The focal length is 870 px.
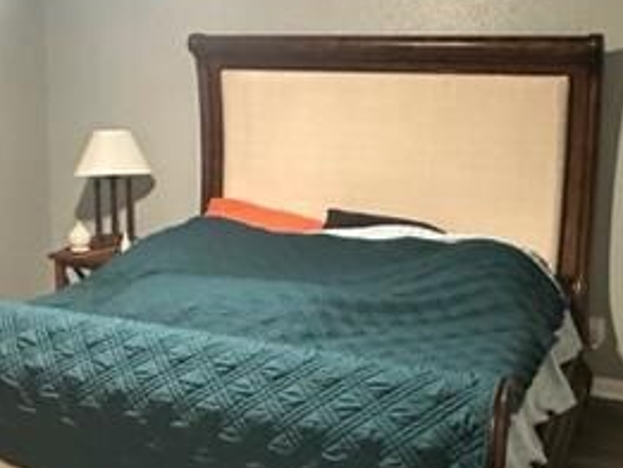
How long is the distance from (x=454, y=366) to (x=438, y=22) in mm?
2005

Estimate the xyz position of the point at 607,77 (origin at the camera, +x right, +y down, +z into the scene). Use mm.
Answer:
(1256, -667, 3679)

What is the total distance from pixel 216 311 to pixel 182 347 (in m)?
0.61

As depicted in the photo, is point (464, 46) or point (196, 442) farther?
point (464, 46)

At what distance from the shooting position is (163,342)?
7.45 feet

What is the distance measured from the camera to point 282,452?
2.07m

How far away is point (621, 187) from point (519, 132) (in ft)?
1.64

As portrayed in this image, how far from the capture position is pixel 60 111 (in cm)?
483

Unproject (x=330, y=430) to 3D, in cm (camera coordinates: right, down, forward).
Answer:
(4, 45, 203)

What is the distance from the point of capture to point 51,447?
93.0 inches

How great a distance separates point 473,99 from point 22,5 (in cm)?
248

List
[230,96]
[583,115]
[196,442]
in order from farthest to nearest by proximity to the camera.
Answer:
1. [230,96]
2. [583,115]
3. [196,442]

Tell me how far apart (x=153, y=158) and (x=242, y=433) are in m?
2.76

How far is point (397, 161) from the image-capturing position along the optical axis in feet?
13.0

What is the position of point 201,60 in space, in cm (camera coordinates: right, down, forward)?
(-55, -87, 431)

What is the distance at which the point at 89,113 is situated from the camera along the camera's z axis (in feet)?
15.6

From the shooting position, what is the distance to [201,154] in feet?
14.7

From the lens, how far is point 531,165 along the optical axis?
3725 mm

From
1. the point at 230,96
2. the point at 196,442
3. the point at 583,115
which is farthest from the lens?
the point at 230,96

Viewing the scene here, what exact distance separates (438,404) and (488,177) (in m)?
2.01

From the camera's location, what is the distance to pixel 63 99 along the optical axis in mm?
4814

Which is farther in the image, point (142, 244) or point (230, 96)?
point (230, 96)

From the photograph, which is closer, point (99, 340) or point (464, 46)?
point (99, 340)
